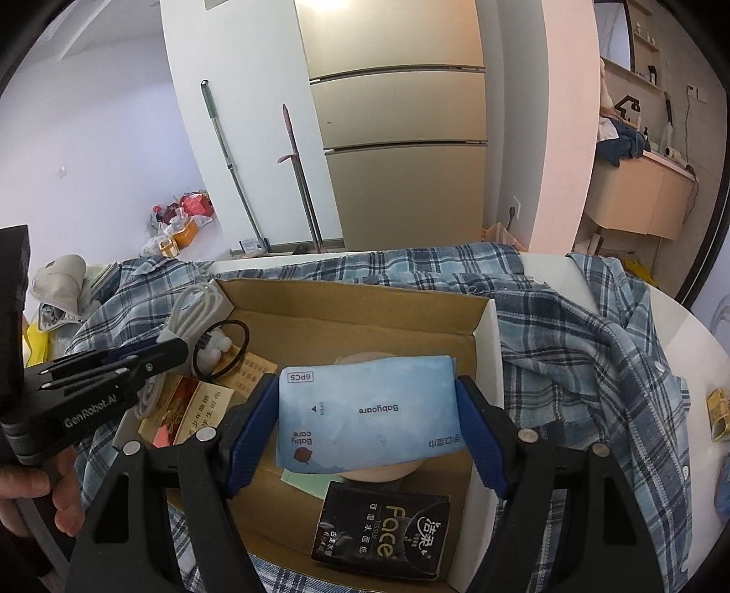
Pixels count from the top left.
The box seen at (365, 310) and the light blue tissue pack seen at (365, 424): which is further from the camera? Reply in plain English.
Farther: the box

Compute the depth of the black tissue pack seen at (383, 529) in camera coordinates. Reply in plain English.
Maybe 10.4cm.

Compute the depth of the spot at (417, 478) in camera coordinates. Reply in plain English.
I'd say 14.1cm.

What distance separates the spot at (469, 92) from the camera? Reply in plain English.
Somewhere near 60.7cm.

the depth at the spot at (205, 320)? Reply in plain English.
It's roughly 20.1cm from the lens.

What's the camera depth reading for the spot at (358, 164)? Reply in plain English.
Depth: 82.8cm.

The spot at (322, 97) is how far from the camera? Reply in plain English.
About 67.7cm.

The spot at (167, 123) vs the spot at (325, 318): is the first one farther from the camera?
yep

